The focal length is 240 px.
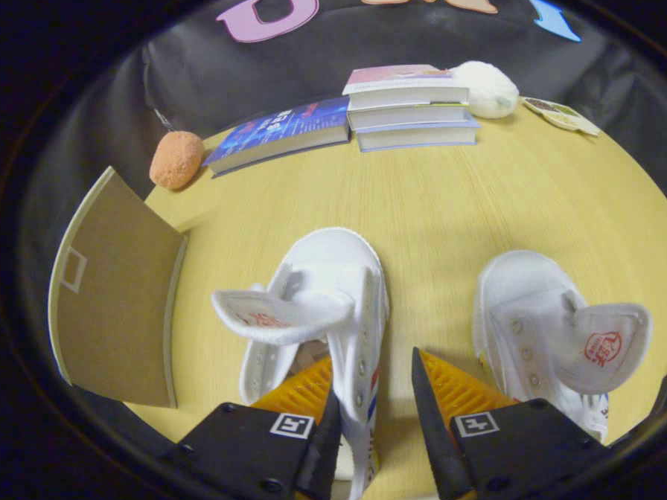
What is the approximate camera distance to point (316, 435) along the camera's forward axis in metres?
0.058

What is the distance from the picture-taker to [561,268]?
0.147 metres

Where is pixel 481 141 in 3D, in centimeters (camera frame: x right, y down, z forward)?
(20.3, -18.9, 27.7)

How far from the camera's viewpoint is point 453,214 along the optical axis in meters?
0.212

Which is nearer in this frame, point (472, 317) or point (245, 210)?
point (472, 317)

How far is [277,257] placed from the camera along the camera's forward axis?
0.234 meters

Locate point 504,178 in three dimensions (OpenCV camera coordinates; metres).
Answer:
(0.194, -0.102, 0.225)

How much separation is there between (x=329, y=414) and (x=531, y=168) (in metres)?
0.357

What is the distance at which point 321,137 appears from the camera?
332mm

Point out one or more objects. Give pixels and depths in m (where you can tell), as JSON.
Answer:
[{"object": "fuzzy orange ball", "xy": [176, 158]}, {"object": "pale yellow wood-grain tabletop", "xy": [426, 209], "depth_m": 0.223}, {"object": "fluffy white ball", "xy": [486, 89], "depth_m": 0.243}]

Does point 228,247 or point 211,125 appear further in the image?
point 211,125

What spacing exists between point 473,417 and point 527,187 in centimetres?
28.0

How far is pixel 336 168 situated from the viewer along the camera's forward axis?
300 millimetres

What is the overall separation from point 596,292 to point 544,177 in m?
0.182

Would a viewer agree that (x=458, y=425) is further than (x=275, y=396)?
No

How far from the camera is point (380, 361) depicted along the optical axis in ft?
0.496

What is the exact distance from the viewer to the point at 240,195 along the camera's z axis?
0.326 meters

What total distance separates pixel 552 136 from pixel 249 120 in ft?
2.708
